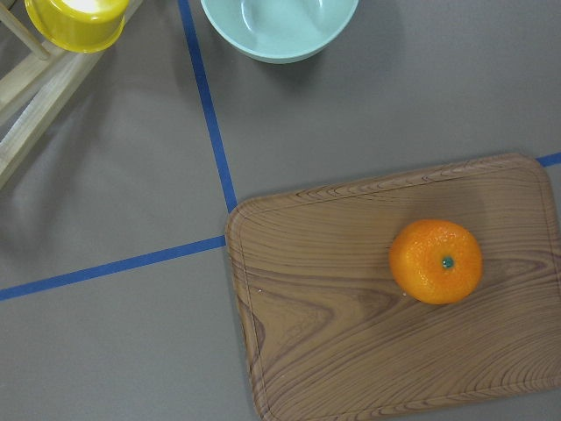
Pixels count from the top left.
For this image, is the surface at x=133, y=382 less than 500 mm away from the camera? Yes
how far away is the surface at x=264, y=343 from the camera in this shot ~368 mm
Find the distance between the surface at x=381, y=147 and the camera. ~384 mm
what is distance of the surface at x=230, y=239 to the camera ~373 mm
Measure the straight-line distance from the surface at x=264, y=343 to the surface at x=381, y=147. ~211 mm
Is the surface at x=487, y=276 out past 700 mm from the camera? No
